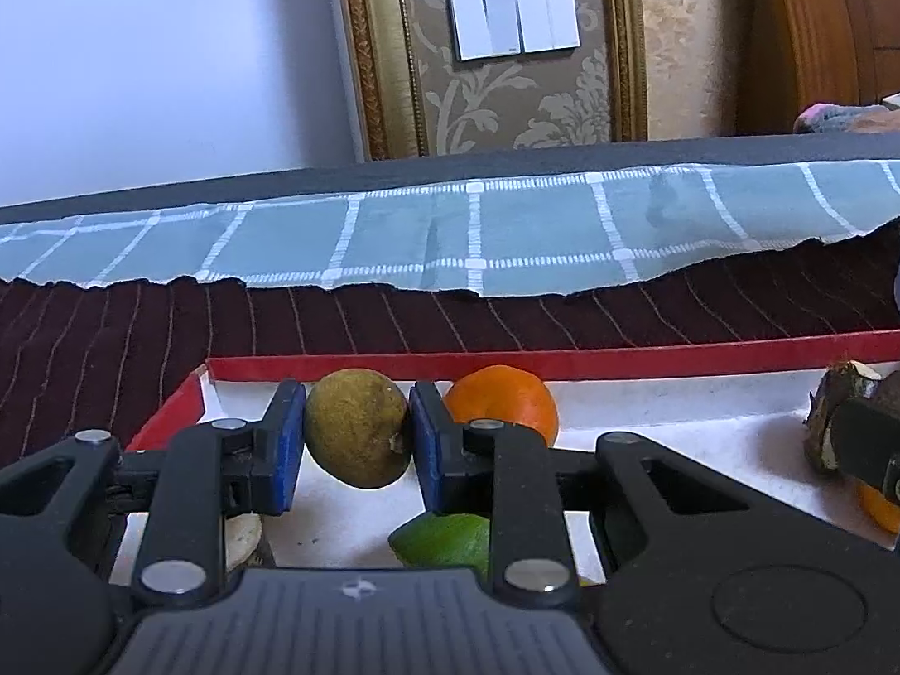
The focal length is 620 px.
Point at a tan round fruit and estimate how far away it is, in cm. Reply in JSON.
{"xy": [355, 425], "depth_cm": 13.5}
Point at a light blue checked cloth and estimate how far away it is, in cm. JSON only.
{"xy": [567, 230], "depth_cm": 38.9}
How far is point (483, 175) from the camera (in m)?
0.489
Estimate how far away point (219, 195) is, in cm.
55.1
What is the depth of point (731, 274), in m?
0.294
